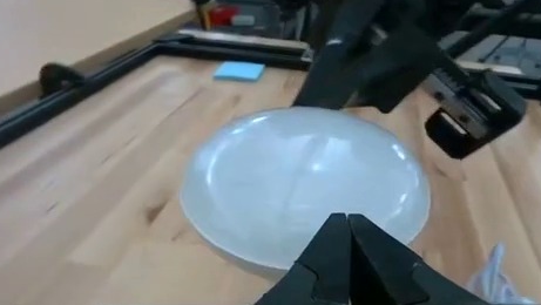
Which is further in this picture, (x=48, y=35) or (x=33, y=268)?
(x=48, y=35)

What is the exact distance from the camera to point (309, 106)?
19.9 cm

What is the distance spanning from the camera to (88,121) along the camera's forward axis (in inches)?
20.30

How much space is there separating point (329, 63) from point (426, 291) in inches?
6.36

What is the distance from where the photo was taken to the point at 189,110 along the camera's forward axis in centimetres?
54.0

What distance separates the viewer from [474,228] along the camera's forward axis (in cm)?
33.8

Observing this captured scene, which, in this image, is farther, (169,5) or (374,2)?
(169,5)

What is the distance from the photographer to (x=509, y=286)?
0.913ft

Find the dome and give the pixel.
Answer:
(304, 184)

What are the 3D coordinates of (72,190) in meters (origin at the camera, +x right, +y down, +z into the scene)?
(-0.193, 0.038, 0.395)

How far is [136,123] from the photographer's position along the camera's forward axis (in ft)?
1.671

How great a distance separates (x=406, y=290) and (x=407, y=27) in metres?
0.184

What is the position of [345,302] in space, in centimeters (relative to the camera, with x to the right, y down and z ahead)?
(1.2, 2.4, 5.9)

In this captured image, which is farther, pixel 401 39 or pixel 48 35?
pixel 48 35

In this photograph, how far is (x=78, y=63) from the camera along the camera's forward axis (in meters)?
0.647

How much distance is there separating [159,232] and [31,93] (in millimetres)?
367

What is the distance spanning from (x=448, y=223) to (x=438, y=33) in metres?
0.199

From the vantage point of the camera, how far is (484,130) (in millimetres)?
207
